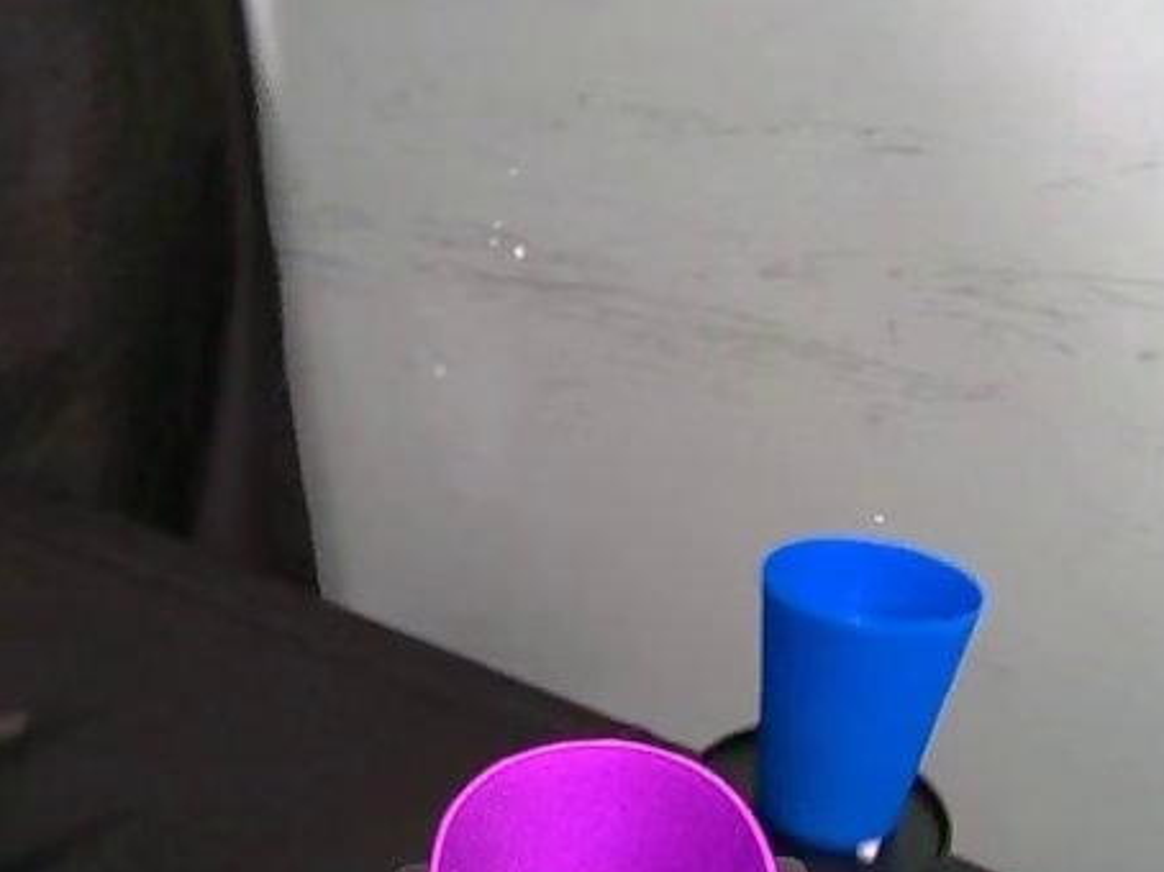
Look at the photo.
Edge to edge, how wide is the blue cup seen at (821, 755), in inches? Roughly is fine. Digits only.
2
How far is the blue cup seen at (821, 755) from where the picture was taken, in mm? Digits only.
294
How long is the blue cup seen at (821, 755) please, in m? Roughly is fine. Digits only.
0.10
